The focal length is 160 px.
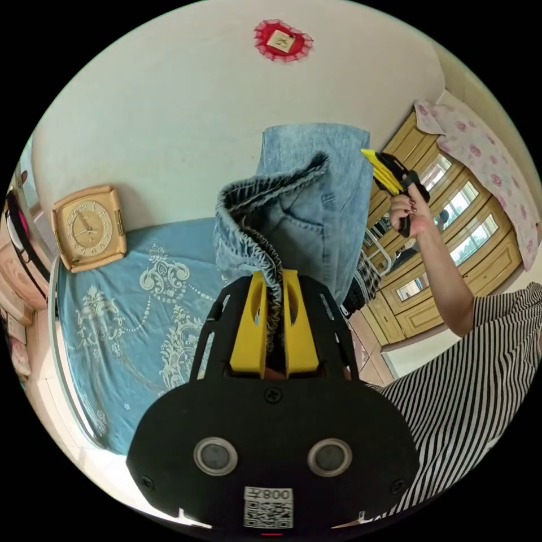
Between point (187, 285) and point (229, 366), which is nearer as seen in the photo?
point (229, 366)

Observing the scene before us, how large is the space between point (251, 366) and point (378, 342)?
3252 mm

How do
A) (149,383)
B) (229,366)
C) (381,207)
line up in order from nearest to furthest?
(229,366) < (149,383) < (381,207)

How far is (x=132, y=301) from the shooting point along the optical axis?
1.964 ft

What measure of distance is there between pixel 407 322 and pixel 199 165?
3.067 metres

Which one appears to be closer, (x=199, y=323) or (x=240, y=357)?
(x=240, y=357)

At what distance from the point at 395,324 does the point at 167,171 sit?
10.490 ft

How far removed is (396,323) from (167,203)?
3.142 metres

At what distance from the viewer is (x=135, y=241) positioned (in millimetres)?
729

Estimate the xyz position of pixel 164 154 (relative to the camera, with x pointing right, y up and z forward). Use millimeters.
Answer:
(-552, 614, 547)

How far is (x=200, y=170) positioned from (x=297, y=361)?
3.418 feet

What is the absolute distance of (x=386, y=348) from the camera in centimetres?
219.2

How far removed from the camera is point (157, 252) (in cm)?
77.7

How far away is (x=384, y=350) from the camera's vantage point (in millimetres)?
2183

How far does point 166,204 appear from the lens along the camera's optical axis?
793mm

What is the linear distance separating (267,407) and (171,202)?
1102mm

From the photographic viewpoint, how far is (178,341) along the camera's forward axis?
0.618m

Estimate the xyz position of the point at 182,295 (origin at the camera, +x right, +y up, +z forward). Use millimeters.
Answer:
(-474, -103, 748)

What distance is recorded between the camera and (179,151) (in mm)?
583

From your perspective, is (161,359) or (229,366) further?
(161,359)

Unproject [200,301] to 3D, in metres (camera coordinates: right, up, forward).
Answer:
(-0.382, -0.136, 0.773)

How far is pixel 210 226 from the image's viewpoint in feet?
3.402

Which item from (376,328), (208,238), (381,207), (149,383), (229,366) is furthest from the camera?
(376,328)
